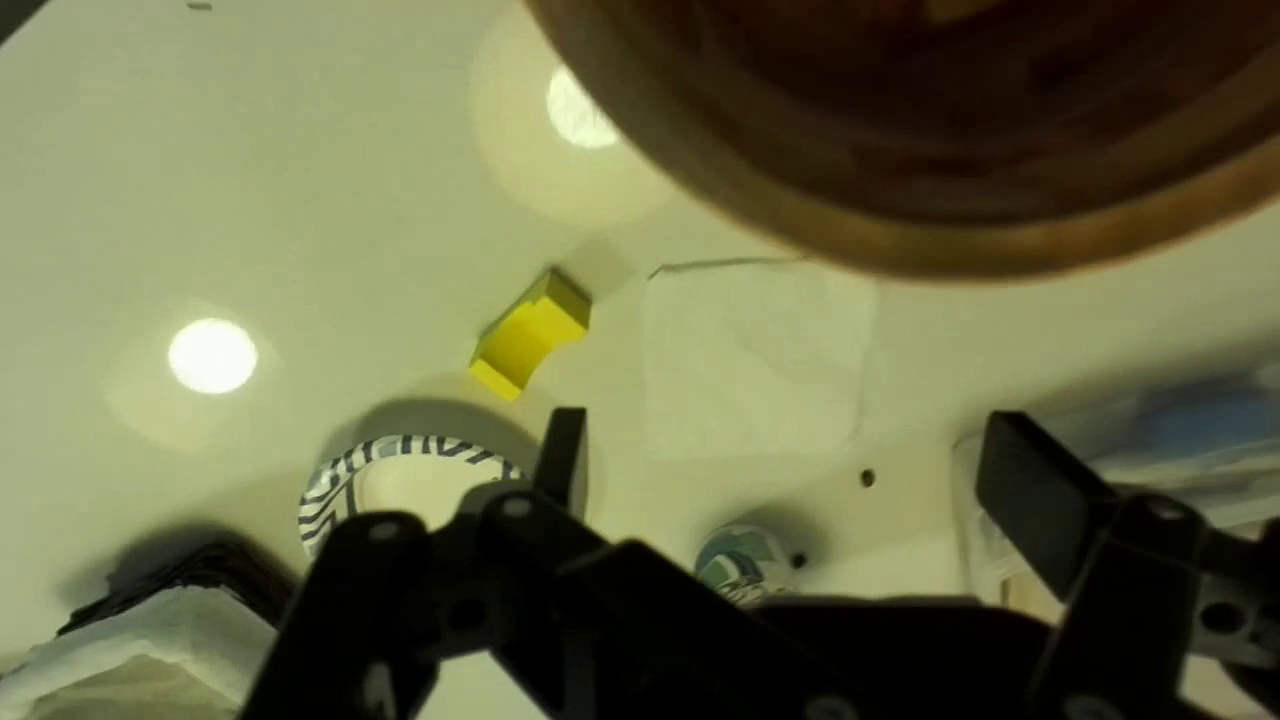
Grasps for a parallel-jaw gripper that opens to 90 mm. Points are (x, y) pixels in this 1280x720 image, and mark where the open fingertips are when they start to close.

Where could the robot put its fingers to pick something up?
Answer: [[490, 297], [562, 357]]

